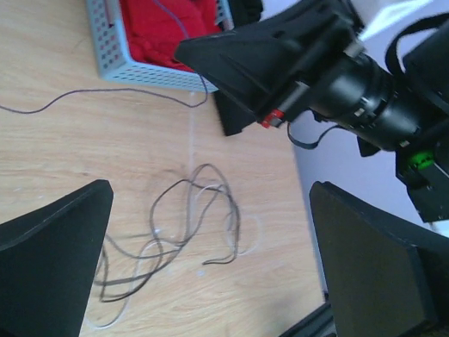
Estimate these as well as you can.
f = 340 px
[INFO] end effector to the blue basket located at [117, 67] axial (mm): 311
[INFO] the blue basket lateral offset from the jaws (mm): left 122
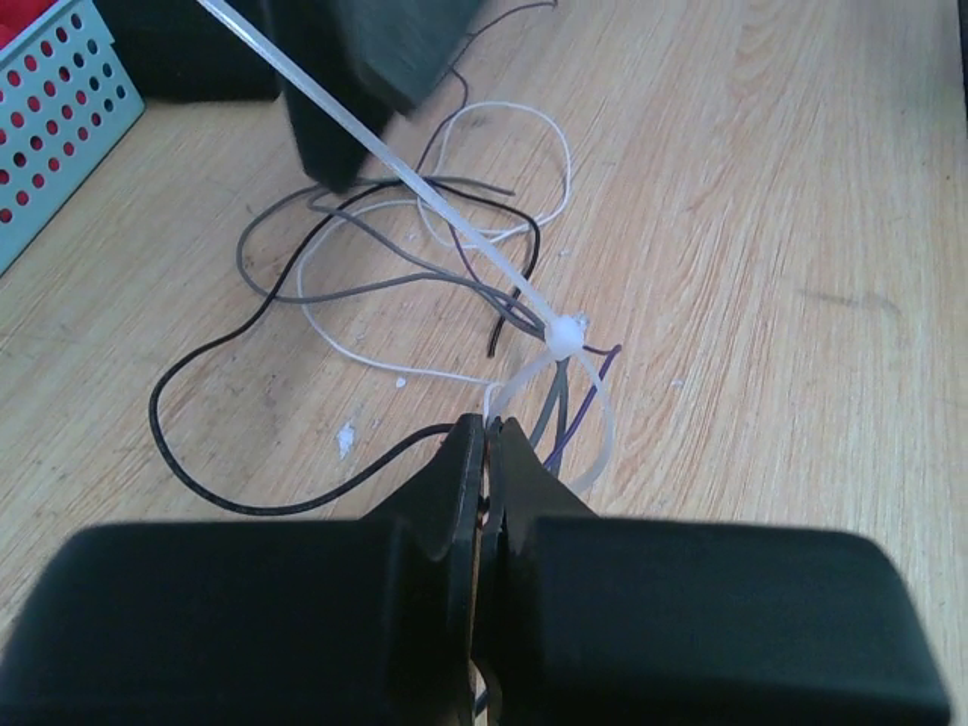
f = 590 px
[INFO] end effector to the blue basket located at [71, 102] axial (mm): 273
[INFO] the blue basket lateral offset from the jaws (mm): left 248
